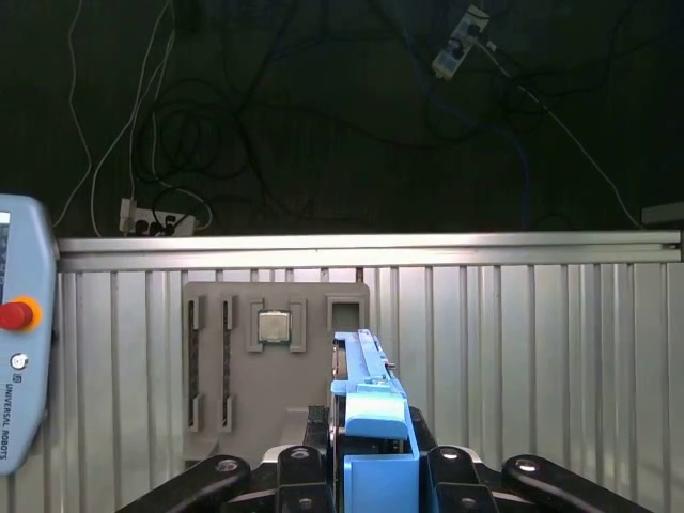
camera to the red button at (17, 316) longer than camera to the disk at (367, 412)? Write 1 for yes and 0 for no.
1

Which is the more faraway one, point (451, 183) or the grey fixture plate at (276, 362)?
point (451, 183)

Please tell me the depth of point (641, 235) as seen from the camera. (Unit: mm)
491 millimetres

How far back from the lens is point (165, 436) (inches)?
19 inches

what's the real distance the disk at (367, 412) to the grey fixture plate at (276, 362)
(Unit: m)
0.36 metres

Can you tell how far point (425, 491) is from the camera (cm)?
11 centimetres

